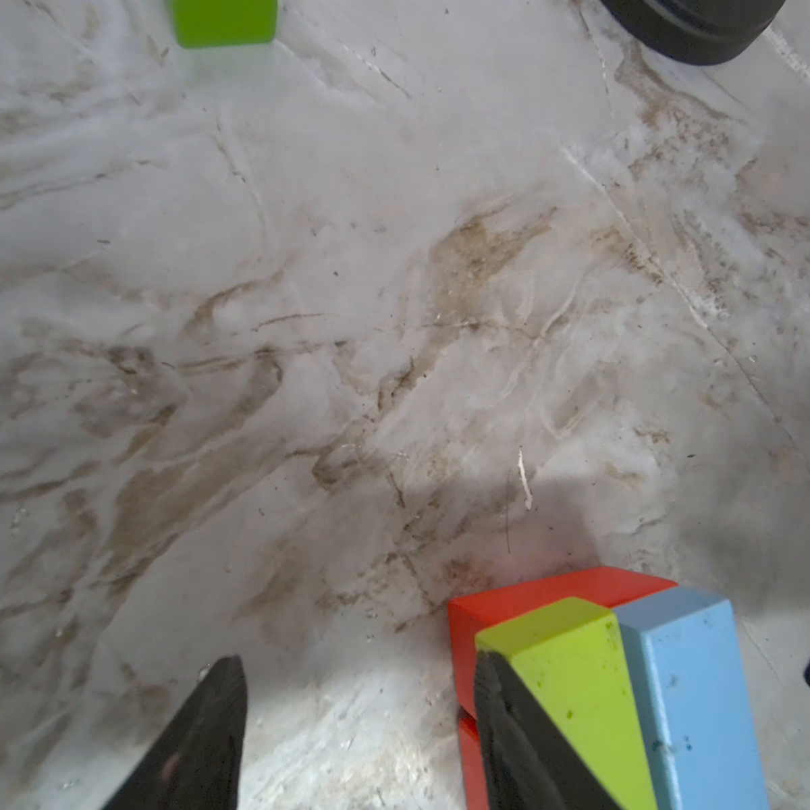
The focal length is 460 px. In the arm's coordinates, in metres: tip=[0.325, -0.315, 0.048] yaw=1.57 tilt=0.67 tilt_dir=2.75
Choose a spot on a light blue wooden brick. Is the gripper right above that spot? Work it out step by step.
Light blue wooden brick: pixel (680, 626)
Going straight down, the gripper lands at: (322, 637)
Gap right in the picture: about 0.077 m
Gap up in the picture: about 0.008 m
Picture right, in the arm's axes = (cos(yaw), sin(yaw)) = (cos(1.57), sin(1.57)) = (0.001, 1.000)
Picture up, in the arm's axes = (-sin(yaw), cos(yaw)) = (-1.000, 0.001)
Move = gap right * picture right + gap up * picture up = 0.077 * (0.001, 1.000) + 0.008 * (-1.000, 0.001) = (-0.008, 0.077) m
Target = tip + move = (0.325, -0.315) + (-0.008, 0.077) = (0.317, -0.238) m
Distance to move = sqrt((-0.008)^2 + 0.077^2) = 0.077 m
Lined up (within 0.02 m)? 0.077 >= 0.02, so no
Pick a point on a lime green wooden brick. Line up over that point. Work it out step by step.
Lime green wooden brick: pixel (559, 645)
Going straight down, the gripper lands at: (322, 637)
Gap right in the picture: about 0.043 m
Gap up in the picture: about 0.007 m
Picture right, in the arm's axes = (cos(yaw), sin(yaw)) = (cos(1.57), sin(1.57)) = (0.001, 1.000)
Picture up, in the arm's axes = (-sin(yaw), cos(yaw)) = (-1.000, 0.001)
Move = gap right * picture right + gap up * picture up = 0.043 * (0.001, 1.000) + 0.007 * (-1.000, 0.001) = (-0.007, 0.043) m
Target = tip + move = (0.325, -0.315) + (-0.007, 0.043) = (0.318, -0.272) m
Distance to move = sqrt((-0.007)^2 + 0.043^2) = 0.044 m
Lined up already (within 0.02 m)? 0.044 >= 0.02, so no
